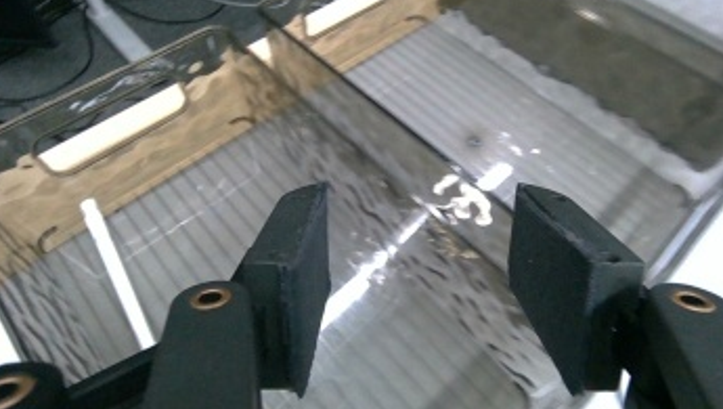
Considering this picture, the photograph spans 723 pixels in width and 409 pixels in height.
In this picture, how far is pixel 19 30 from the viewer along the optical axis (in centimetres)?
118.5

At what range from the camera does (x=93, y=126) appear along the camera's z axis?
0.830ft

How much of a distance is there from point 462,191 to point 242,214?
0.14 metres

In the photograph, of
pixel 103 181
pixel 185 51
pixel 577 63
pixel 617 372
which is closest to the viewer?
pixel 617 372

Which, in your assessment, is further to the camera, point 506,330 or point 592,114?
point 592,114

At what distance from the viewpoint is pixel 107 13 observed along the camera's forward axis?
1.42 m

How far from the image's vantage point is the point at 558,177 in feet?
0.97

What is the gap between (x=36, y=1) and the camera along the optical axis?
142.8 cm

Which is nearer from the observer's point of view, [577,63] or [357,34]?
[577,63]

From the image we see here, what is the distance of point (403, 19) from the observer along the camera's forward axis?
37.1 centimetres

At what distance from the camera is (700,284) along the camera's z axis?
260mm

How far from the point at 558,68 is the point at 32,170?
1.081 feet

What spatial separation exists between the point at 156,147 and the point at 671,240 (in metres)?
0.32

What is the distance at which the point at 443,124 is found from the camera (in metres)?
0.32

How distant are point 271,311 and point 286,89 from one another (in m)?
0.19

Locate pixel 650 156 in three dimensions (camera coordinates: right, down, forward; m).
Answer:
(0.202, -0.034, 0.306)

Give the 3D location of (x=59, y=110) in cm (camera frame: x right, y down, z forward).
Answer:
(-15.3, -4.8, 23.5)

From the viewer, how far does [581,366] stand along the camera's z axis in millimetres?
74

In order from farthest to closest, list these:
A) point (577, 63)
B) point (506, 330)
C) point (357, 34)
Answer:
point (357, 34) → point (577, 63) → point (506, 330)

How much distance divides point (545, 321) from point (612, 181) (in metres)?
0.25

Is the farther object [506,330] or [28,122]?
[28,122]

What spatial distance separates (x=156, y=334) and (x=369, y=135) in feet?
0.51

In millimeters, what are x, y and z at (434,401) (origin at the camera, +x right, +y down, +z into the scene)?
(37, 98, 227)
